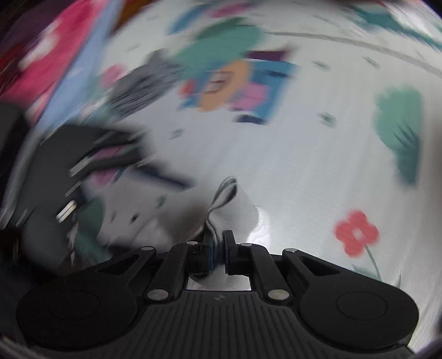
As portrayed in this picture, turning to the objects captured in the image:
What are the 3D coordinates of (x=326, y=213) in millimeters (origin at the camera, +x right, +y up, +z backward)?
(141, -35, -238)

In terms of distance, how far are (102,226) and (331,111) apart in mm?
536

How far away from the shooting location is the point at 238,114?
36.2 cm

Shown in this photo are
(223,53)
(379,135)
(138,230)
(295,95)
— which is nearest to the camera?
(379,135)

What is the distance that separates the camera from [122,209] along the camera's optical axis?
0.422m

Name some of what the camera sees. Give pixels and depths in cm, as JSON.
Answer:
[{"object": "garment", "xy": [230, 203], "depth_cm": 14.7}]

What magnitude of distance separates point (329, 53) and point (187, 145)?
364 millimetres

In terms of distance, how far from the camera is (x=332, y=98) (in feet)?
0.933

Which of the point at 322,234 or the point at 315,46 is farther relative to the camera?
the point at 315,46

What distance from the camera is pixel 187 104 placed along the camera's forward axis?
0.443m

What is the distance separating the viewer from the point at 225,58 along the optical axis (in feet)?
1.482

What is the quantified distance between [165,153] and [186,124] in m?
0.077

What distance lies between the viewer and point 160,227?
35.3 centimetres

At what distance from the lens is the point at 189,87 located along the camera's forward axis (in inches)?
18.46

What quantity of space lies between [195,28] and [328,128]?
2.327 ft

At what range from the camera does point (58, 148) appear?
133mm

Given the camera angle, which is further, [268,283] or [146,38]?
[146,38]

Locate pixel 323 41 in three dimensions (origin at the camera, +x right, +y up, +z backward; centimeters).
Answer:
(24.4, 33.2, -33.4)
